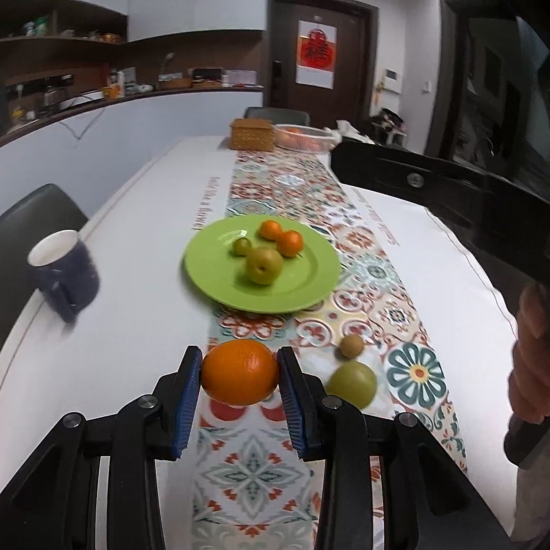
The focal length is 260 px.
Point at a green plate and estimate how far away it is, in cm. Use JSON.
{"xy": [284, 296], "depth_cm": 31.1}
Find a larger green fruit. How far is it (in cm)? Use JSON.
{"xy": [352, 383], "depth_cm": 20.7}
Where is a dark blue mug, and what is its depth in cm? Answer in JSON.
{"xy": [64, 271], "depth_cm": 25.8}
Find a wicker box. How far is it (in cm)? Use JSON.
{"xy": [251, 135], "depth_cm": 81.5}
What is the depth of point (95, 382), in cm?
23.5
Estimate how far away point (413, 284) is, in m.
0.356
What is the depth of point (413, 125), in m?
1.443
